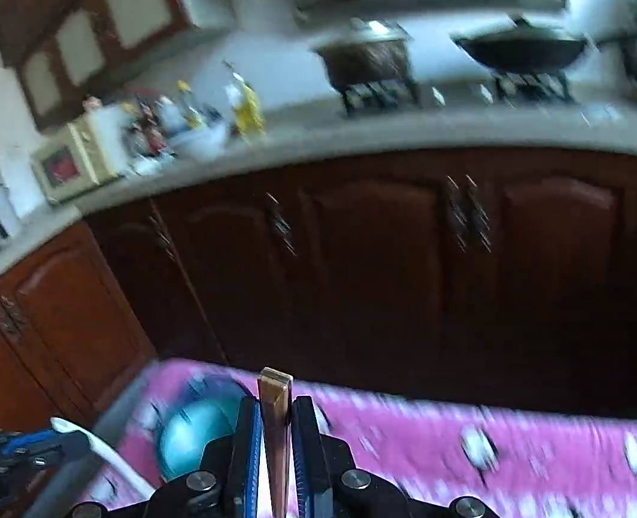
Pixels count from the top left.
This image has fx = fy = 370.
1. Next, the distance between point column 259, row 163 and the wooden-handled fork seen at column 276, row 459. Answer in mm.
roughly 735 mm
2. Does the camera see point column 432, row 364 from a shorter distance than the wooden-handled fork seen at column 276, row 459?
No
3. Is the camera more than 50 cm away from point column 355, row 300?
Yes
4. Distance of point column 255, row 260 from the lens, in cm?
The depth is 95.6 cm.
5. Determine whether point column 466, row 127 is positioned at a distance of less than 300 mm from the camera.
No
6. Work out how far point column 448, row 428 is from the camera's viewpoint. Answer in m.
It's roughly 0.343 m from the lens.
